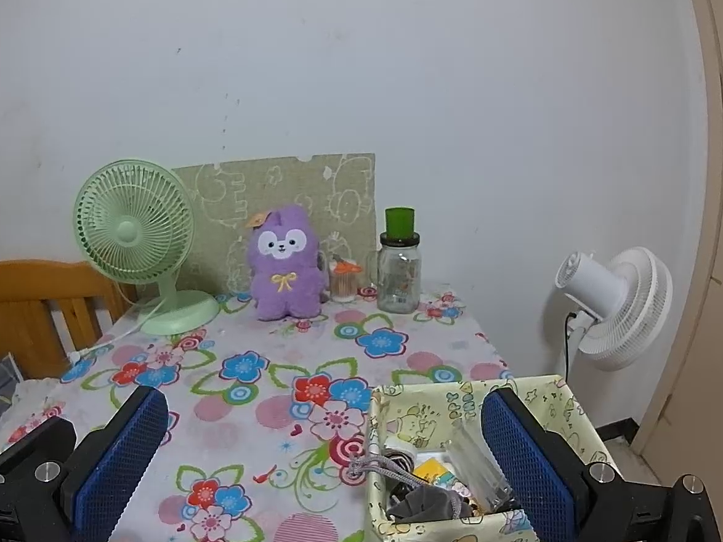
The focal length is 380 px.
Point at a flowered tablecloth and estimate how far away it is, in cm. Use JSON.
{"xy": [241, 403], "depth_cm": 47.8}
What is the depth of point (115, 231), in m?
0.538
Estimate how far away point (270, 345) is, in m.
0.615
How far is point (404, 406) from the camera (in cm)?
33.8
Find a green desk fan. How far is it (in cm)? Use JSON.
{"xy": [142, 242], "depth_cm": 56.1}
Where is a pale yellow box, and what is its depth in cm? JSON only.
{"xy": [449, 477], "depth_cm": 27.9}
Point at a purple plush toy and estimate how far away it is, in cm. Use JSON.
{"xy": [287, 264], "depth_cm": 68.8}
